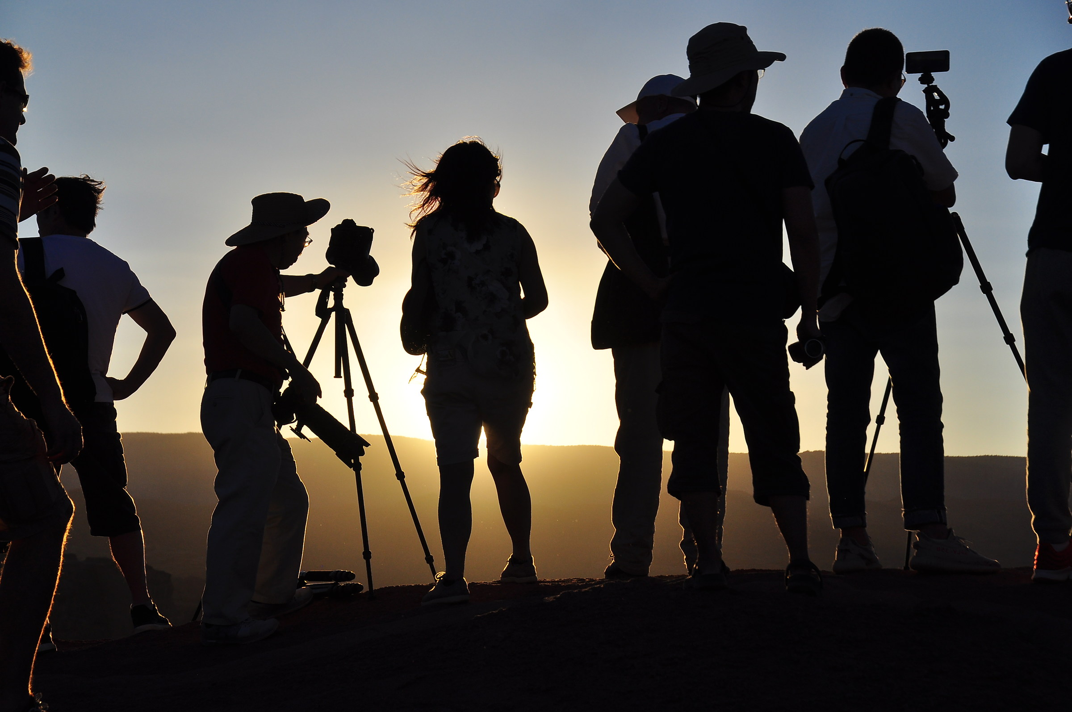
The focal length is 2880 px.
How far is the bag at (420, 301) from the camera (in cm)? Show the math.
Edges: (425, 258), (411, 355)
True span: about 34.1 cm
Span in the image = sqrt((425 - 411)^2 + (355 - 258)^2) = 98 px
Distance = focal length * true span / span in the image = 2880 * 34.1 / 98 = 1002.1 cm
